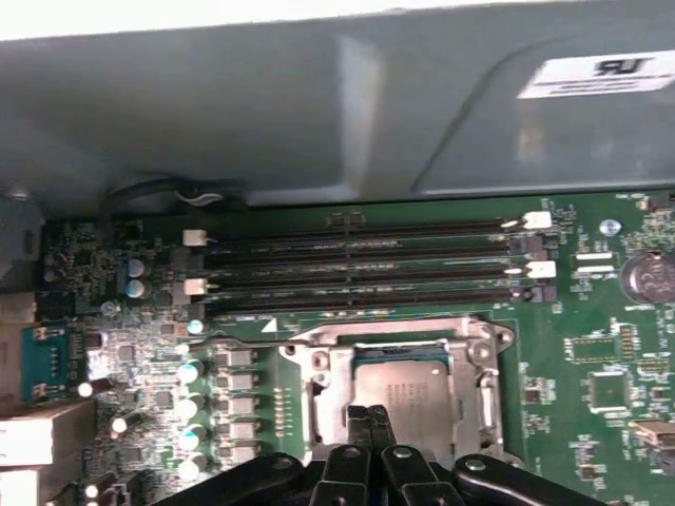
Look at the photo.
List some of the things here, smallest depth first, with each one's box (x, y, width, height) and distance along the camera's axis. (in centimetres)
- black cable: [98, 178, 146, 68]; 16.8 cm
- cylindrical capacitor: [84, 471, 34, 28]; 17.4 cm
- cylindrical capacitor: [111, 411, 31, 23]; 17.4 cm
- cylindrical capacitor: [78, 377, 36, 20]; 17.5 cm
- metal CPU socket bracket: [278, 316, 238, 149]; 17.6 cm
- green motherboard: [23, 191, 652, 315]; 17.7 cm
- cylindrical capacitor: [178, 424, 29, 27]; 17.7 cm
- cylindrical capacitor: [177, 393, 28, 28]; 17.8 cm
- cylindrical capacitor: [178, 453, 30, 28]; 17.8 cm
- cylindrical capacitor: [177, 359, 27, 26]; 17.9 cm
- cylindrical capacitor: [124, 279, 26, 19]; 18.2 cm
- cylindrical capacitor: [127, 258, 19, 20]; 18.3 cm
- black RAM slot: [204, 242, 315, 28]; 18.4 cm
- black RAM slot: [215, 220, 290, 27]; 18.5 cm
- black RAM slot: [205, 287, 347, 32]; 18.5 cm
- black RAM slot: [209, 266, 299, 28]; 18.5 cm
- cylindrical capacitor: [100, 300, 20, 17]; 18.8 cm

